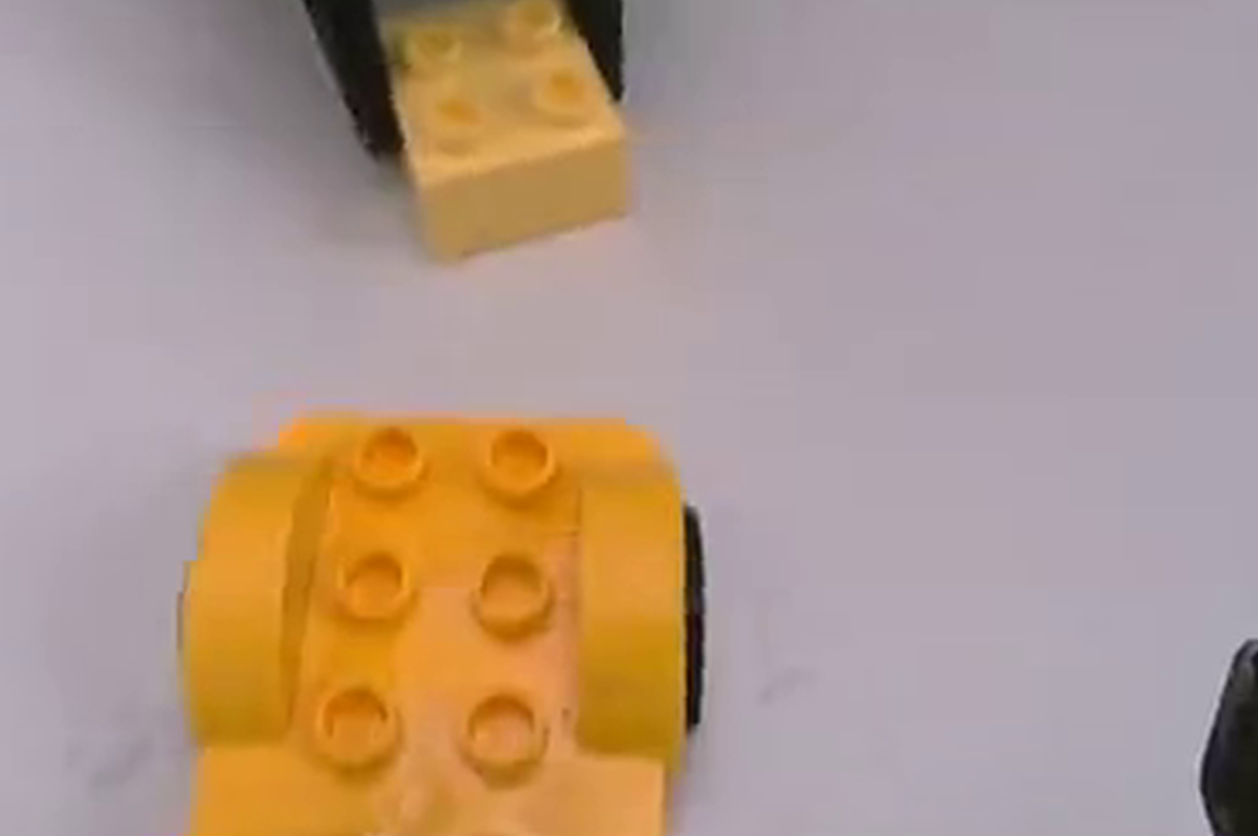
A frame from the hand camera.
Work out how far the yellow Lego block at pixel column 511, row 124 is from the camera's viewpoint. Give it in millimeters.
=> The yellow Lego block at pixel column 511, row 124 sits about 201 mm away.
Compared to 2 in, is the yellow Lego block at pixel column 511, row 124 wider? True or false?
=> False
